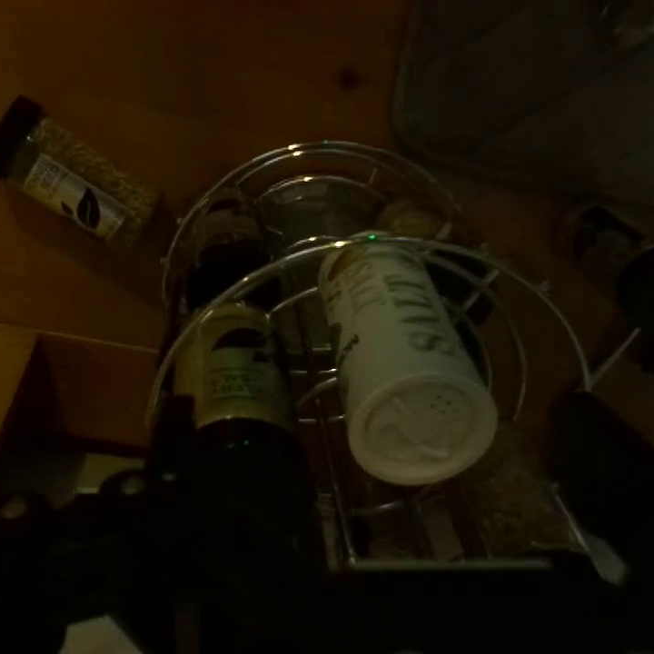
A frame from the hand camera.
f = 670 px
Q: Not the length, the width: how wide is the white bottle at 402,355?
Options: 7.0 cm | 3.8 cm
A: 3.8 cm
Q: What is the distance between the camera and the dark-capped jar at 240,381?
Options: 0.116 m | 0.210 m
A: 0.210 m
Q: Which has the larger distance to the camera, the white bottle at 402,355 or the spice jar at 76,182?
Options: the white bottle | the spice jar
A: the spice jar
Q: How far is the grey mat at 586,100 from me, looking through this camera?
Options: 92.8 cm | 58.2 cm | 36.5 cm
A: 36.5 cm
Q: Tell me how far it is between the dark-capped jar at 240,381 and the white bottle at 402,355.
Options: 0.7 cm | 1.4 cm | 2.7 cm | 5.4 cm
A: 5.4 cm
